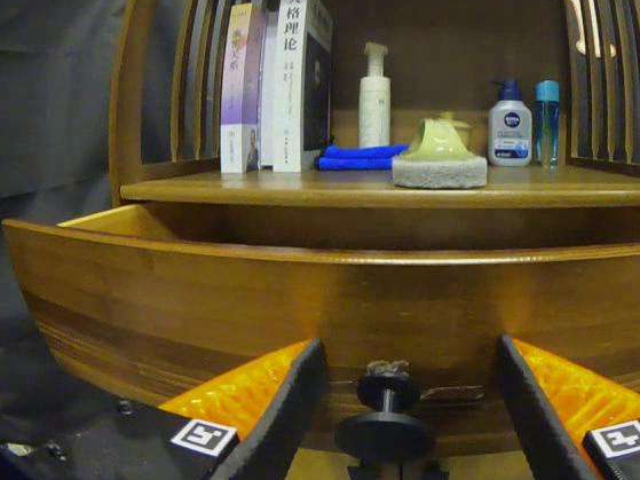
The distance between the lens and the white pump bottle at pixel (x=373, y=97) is four hundred sixty-nine millimetres.
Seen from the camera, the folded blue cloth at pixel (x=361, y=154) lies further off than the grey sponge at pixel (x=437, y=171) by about one hundred eighty-two millimetres.
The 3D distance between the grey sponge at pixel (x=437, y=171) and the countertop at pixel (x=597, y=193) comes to one hundred twenty-four millimetres.
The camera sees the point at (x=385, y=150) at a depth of four hundred thirty-seven millimetres.
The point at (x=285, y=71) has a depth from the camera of four hundred one millimetres.
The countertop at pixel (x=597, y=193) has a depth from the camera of two hundred seventeen millimetres.
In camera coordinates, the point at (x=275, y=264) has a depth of one hundred forty-eight millimetres.
